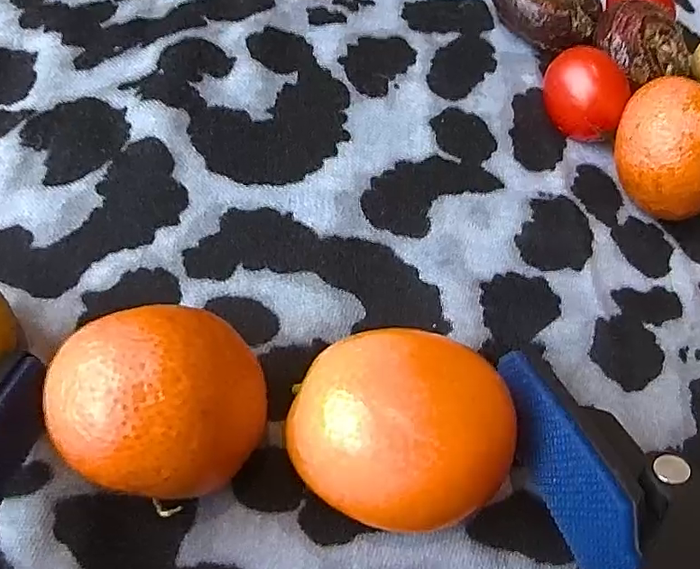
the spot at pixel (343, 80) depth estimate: 0.16 m
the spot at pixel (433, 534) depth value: 0.10 m
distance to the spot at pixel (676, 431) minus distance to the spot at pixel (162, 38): -0.04 m
